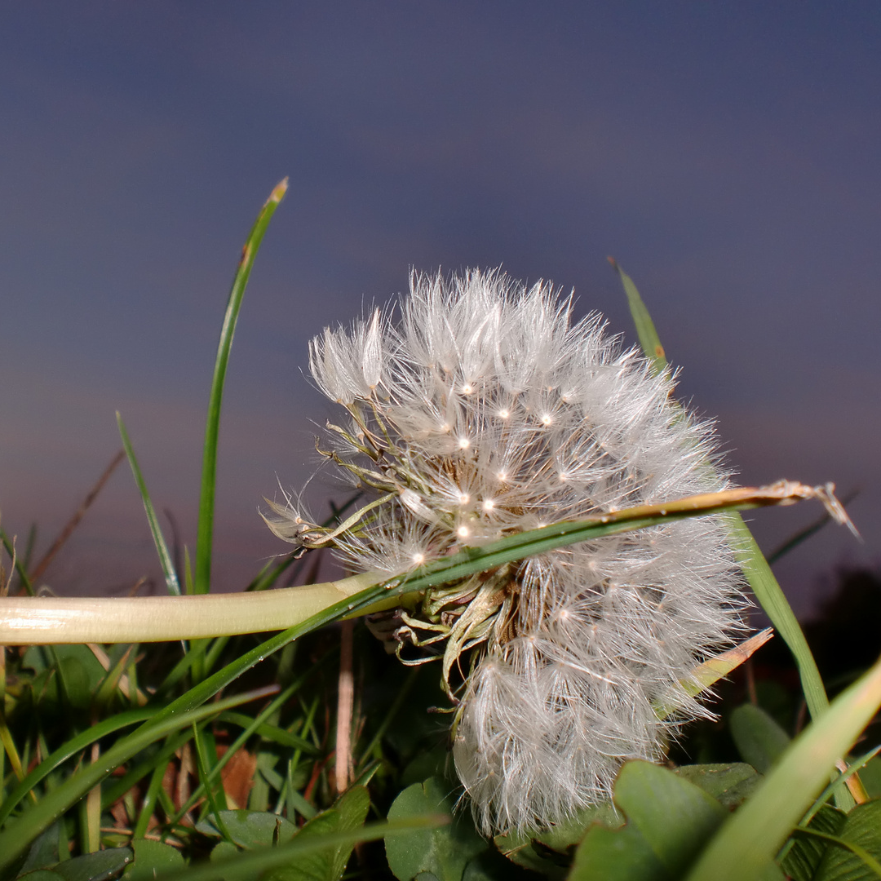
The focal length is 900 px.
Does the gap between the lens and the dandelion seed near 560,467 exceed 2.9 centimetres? Yes.
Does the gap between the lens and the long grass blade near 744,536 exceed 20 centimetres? No.
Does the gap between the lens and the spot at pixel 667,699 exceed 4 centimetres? Yes.
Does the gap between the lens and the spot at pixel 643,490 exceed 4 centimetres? Yes.
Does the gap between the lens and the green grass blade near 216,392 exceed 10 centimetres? No.
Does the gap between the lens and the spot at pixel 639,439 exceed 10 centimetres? No.
